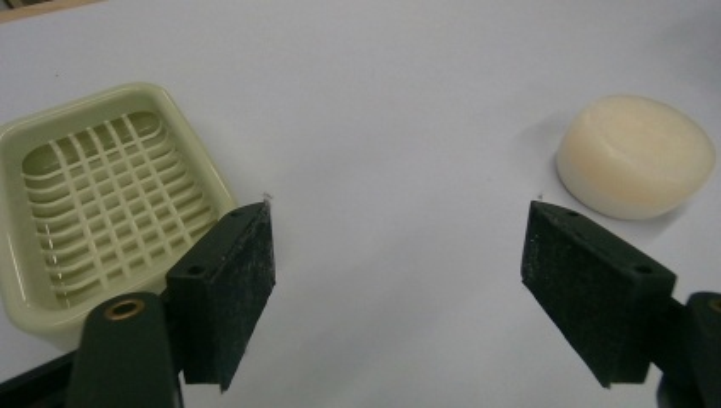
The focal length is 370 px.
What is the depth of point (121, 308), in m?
0.07
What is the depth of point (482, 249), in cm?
17.9
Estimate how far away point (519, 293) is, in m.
0.17
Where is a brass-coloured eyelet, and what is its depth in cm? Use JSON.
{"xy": [124, 308], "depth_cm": 6.6}
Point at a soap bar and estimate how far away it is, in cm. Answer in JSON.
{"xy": [636, 167], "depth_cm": 16.9}
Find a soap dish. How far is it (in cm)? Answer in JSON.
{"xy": [102, 199], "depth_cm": 16.9}
